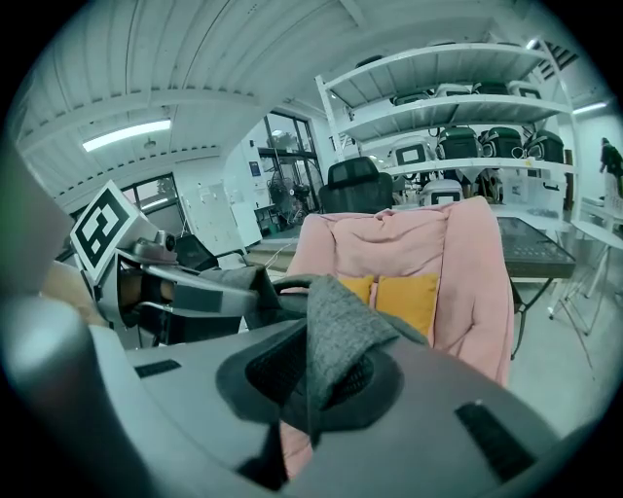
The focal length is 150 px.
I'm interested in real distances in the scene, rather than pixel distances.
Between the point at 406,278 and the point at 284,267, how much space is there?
2.03 m

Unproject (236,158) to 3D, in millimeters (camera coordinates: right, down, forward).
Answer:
(-2170, -2538, 3449)

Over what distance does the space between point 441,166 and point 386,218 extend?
2.560 feet

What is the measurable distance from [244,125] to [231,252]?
2.65 meters

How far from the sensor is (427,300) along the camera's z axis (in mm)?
299

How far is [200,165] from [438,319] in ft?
14.95

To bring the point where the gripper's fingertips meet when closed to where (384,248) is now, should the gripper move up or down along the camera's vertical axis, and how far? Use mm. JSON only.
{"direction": "up", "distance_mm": 54}

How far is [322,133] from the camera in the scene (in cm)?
585.3

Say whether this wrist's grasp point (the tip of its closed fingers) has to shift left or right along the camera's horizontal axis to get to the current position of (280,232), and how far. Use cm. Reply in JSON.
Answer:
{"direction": "left", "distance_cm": 88.0}

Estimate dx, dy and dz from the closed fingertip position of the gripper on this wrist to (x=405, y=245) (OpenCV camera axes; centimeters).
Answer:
(27.7, -6.3, 28.9)

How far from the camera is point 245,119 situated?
212.1 cm

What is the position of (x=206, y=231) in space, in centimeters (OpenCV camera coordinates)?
(-225.9, -37.9, 270.3)

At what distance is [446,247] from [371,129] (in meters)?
1.28

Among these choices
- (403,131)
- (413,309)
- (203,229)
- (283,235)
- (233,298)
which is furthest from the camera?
(283,235)

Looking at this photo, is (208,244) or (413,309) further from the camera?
(208,244)

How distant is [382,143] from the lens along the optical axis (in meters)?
5.26

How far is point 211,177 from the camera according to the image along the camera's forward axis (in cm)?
304.1

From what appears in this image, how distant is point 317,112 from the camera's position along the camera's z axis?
5.35m

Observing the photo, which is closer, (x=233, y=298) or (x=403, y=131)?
(x=233, y=298)

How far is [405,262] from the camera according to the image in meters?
0.40

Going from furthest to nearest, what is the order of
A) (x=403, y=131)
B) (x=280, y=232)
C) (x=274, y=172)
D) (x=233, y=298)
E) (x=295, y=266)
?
(x=274, y=172), (x=280, y=232), (x=403, y=131), (x=295, y=266), (x=233, y=298)

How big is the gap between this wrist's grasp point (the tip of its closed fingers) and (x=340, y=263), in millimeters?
440

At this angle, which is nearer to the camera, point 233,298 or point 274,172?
point 233,298

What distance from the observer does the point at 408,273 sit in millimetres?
397

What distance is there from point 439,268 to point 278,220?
4477 mm

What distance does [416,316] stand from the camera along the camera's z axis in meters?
0.31

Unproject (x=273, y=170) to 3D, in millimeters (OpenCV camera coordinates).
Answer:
(-1403, -2690, 4618)
